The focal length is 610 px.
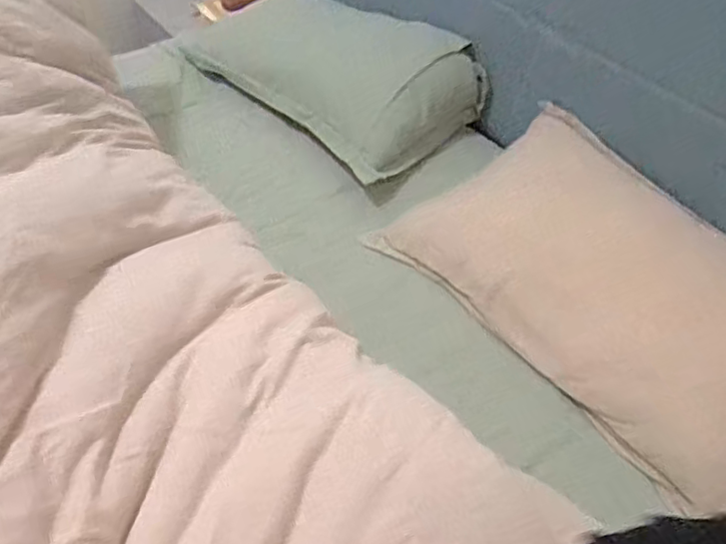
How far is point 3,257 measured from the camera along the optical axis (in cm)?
59.1

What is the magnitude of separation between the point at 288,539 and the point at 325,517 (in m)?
0.039

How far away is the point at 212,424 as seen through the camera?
61.1 cm

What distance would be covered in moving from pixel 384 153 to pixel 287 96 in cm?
29.4

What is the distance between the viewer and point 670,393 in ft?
3.163

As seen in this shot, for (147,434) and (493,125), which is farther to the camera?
(493,125)

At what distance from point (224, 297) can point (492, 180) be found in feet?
1.980

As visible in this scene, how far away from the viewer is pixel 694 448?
93.5 cm

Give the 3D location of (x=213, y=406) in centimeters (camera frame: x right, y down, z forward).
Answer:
(-16.0, 14.3, 62.3)

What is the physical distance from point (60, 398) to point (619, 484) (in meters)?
0.782

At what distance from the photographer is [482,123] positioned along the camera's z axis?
1.359 metres

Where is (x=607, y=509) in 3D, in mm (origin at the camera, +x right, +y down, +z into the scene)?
(347, 347, 940)

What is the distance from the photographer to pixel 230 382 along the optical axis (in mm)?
638

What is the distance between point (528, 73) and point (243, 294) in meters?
0.836

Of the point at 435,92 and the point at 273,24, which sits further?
the point at 273,24

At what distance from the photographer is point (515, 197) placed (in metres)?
1.081

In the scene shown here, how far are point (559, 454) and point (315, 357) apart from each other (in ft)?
1.692

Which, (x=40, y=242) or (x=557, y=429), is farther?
(x=557, y=429)

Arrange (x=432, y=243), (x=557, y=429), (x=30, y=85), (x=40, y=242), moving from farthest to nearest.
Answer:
(x=432, y=243) > (x=557, y=429) > (x=30, y=85) > (x=40, y=242)

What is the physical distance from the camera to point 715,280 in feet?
3.357

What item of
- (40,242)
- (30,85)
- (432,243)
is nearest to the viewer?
(40,242)

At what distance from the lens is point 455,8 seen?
1.414 m

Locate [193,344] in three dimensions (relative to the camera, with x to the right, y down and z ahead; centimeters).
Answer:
(-19.7, 8.4, 67.6)
